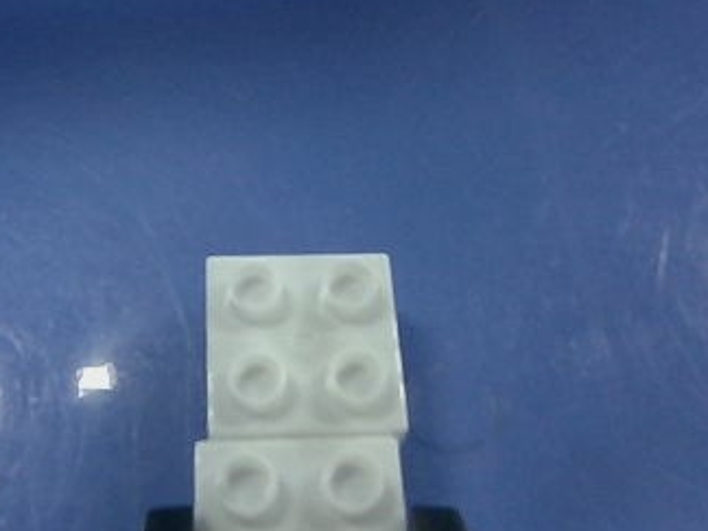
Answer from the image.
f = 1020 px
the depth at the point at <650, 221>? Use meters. Roughly 0.21 meters.
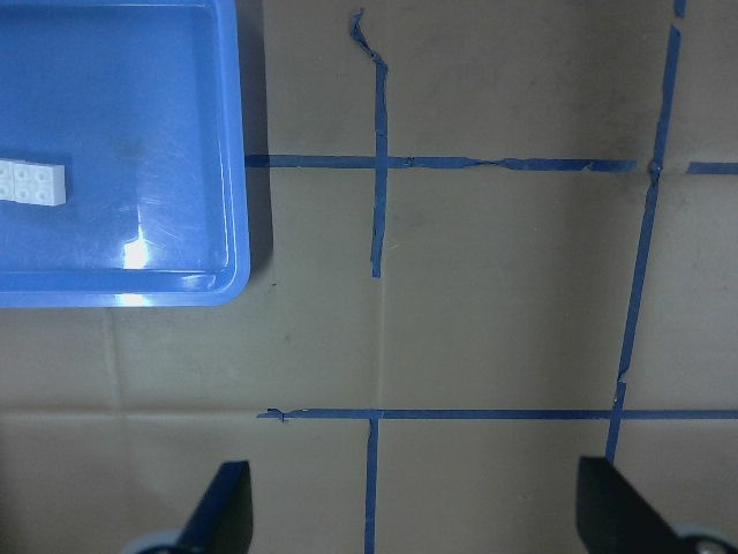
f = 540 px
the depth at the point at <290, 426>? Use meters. Roughly 0.52 meters.
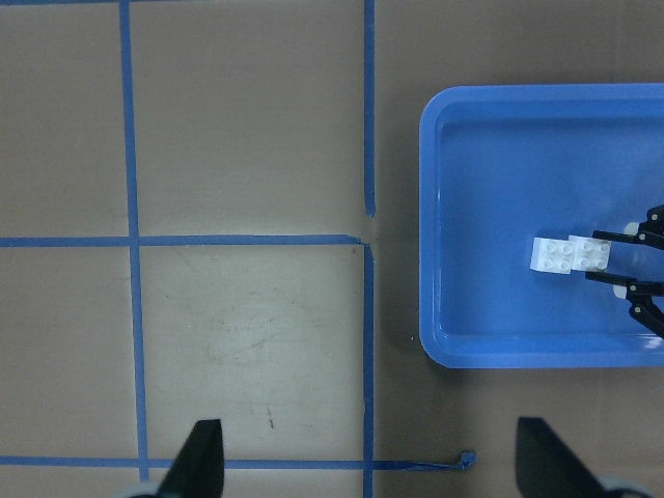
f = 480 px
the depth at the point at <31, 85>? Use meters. Roughly 0.48 meters.
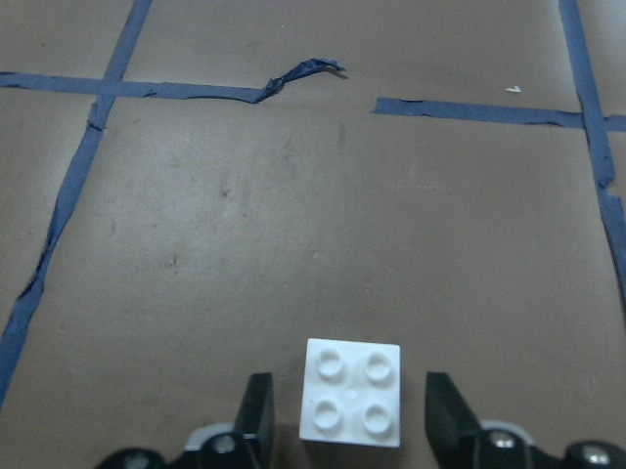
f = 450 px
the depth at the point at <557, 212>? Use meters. Roughly 0.20 meters.
